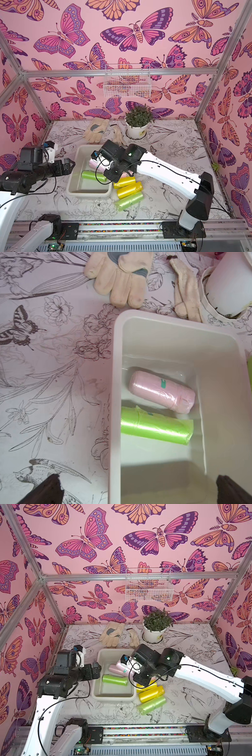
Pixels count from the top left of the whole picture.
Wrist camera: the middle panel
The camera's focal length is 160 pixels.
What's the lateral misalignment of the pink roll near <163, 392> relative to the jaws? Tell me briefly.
1.8 inches right, approximately.

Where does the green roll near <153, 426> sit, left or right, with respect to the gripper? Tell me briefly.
Looks like right.

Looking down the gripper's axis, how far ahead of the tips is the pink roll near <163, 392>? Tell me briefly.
Something like 8.7 inches.

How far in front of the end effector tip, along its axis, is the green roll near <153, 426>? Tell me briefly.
I'd say 6.9 inches.

